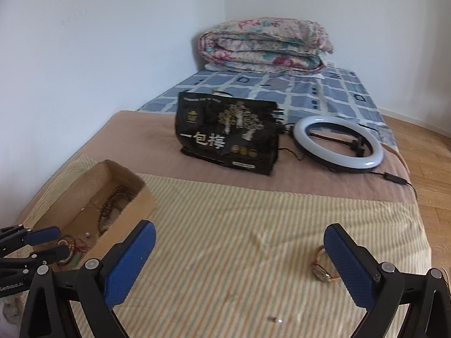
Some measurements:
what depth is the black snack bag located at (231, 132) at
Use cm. 41.2
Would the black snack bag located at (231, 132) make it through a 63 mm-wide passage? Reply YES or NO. NO.
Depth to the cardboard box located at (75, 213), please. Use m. 0.327
